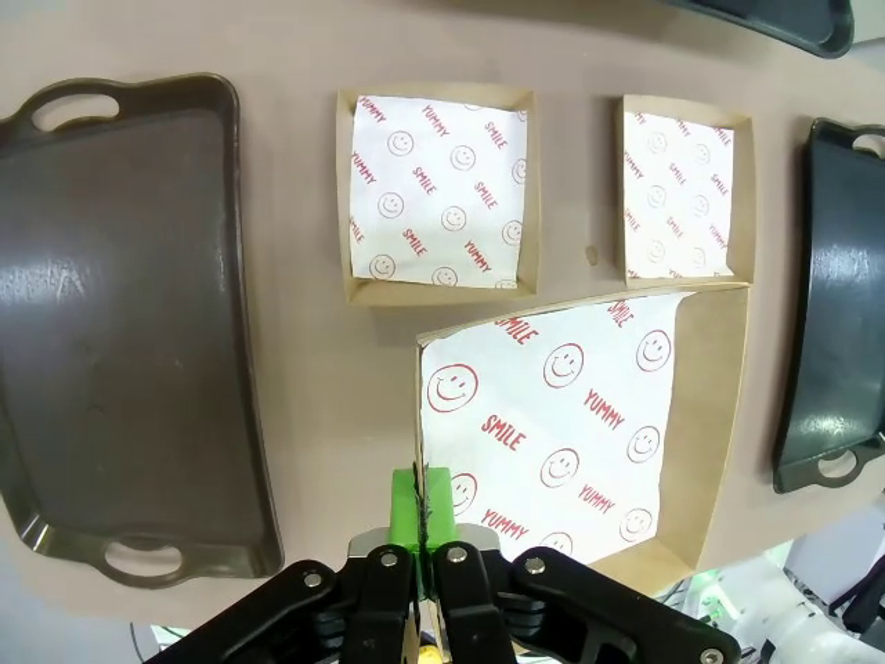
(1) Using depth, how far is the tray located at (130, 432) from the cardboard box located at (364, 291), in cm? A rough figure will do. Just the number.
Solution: 22
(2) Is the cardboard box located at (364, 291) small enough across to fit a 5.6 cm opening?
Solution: no
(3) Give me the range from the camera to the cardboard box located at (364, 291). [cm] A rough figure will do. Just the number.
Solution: 34
